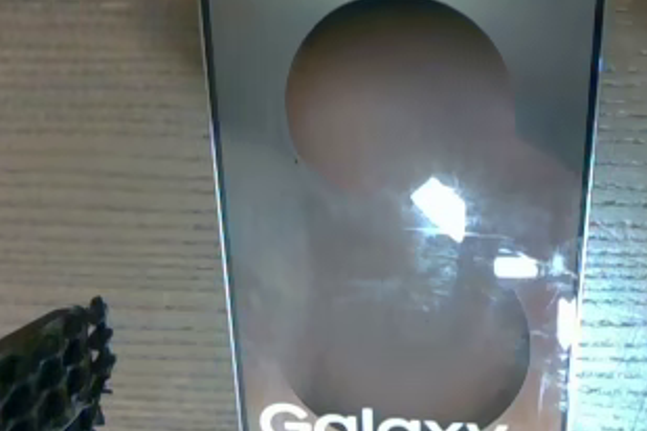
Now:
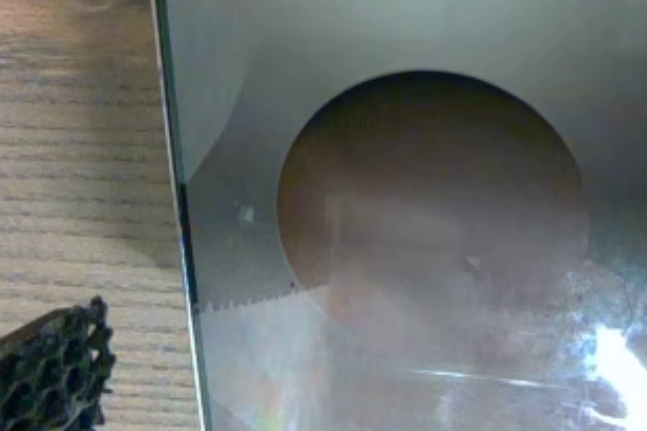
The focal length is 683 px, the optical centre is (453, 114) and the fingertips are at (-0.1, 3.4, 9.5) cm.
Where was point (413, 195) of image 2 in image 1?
[388, 91]
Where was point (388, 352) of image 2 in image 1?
[370, 218]
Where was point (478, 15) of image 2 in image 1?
out of view
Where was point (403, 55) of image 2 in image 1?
out of view
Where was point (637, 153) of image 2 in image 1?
[546, 54]
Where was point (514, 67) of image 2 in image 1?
out of view
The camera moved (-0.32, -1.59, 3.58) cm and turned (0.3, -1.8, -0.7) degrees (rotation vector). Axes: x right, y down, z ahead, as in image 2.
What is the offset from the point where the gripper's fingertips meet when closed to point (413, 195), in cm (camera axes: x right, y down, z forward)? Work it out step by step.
Same point in image 1: (388, 91)
Lens distortion: small
Corrected for the turn = (388, 91) rotated by (-0.3, 1.8, 0.7) degrees = (410, 94)
Shift in y = 94 - 195 = -101 px
Pixels from centre = 94 - 114 = -20 px
Depth = (focal length * move down - pixels from centre * move ahead) / shift = (683 * (-1.59) - (-20) * 3.58) / (-101) = (-1085.97 - (-71.6)) / (-101) = -1014.37 / (-101) = 10.0 cm
Right of the camera = (x - centre x) * depth / focal length = (413 - 453) * 10.0 / 683 = -0.6 cm
Down from the camera = (y - centre y) * depth / focal length = (195 - 114) * 10.0 / 683 = 1.2 cm
From the fingertips = (right, down, depth) - fingertips = (-0.6, 1.2, 10.0) - (-0.1, 3.4, 9.5) = (-0.5, -2.2, 0.5) cm
Between the fingers? maybe
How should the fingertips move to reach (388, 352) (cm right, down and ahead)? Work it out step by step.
Same point in image 1: (370, 218)
Lens distortion: small
Corrected for the turn = (370, 218) rotated by (-0.3, 1.8, 0.7) degrees = (390, 220)
Shift in y = 220 - 352 = -132 px
Pixels from centre = 220 - 114 = 106 px
Depth = (focal length * move down - pixels from centre * move ahead) / shift = (683 * (-1.59) - 106 * 3.58) / (-132) = (-1085.97 - 379.48) / (-132) = -1465.45 / (-132) = 11.1 cm
Right of the camera = (x - centre x) * depth / focal length = (388 - 453) * 11.1 / 683 = -1.1 cm
Down from the camera = (y - centre y) * depth / focal length = (352 - 114) * 11.1 / 683 = 3.9 cm
From the fingertips = (right, down, depth) - fingertips = (-1.1, 3.9, 11.1) - (-0.1, 3.4, 9.5) = (-1.0, 0.5, 1.6) cm
Between the fingers? maybe
